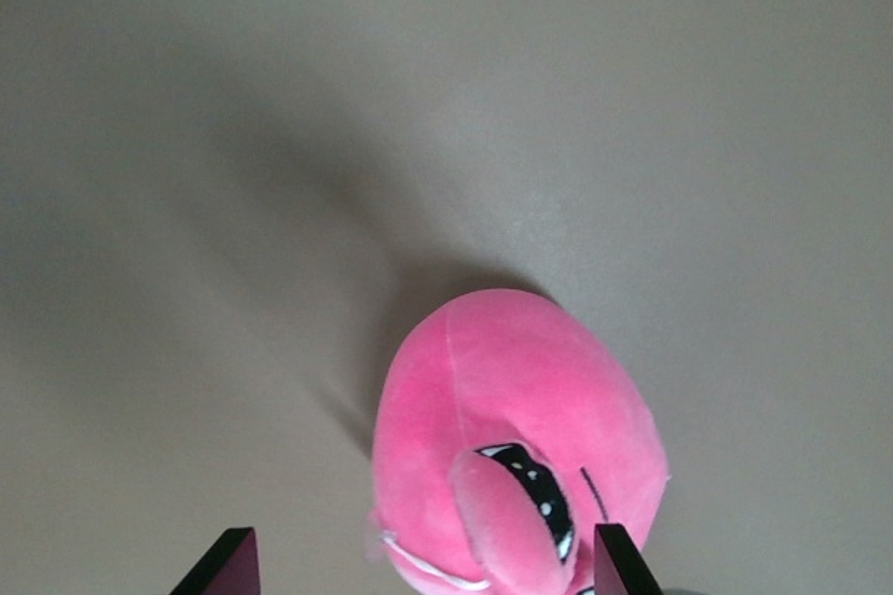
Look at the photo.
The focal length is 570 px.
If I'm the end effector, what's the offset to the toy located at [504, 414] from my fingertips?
Right by 3 cm / up by 1 cm / forward by 8 cm.

